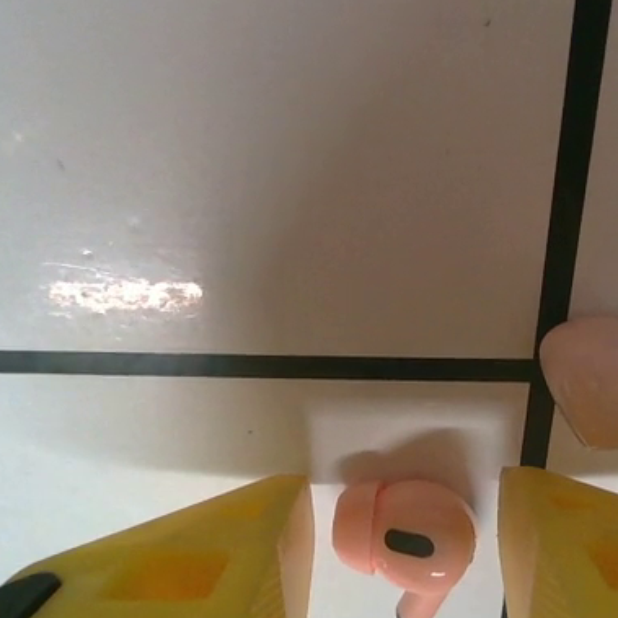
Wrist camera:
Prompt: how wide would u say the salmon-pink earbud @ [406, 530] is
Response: 2.0 cm

